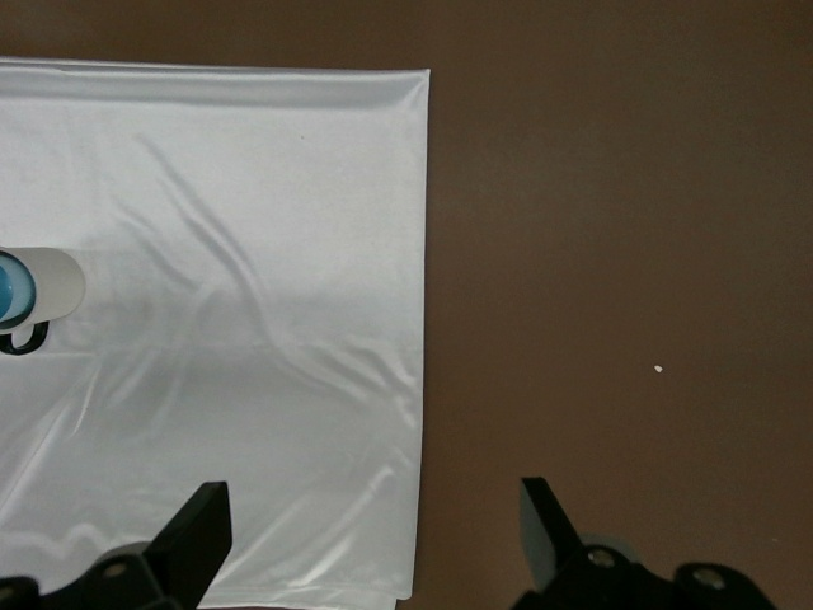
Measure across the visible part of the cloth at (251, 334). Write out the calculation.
True size ≈ 47.0 cm
Edges: (50, 331), (422, 338)
Apparent size = √((422 - 50)² + (338 - 331)²) = 372 px
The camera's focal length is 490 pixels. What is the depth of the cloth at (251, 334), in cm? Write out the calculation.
Depth = focal length · true size / apparent size = 490 · 47.0 / 372 = 61.9 cm
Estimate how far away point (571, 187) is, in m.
0.59
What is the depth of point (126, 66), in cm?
57.0
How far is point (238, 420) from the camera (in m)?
0.63
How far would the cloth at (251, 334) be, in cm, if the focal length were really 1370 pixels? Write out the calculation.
Depth = focal length · true size / apparent size = 1370 · 47.0 / 372 = 173.1 cm
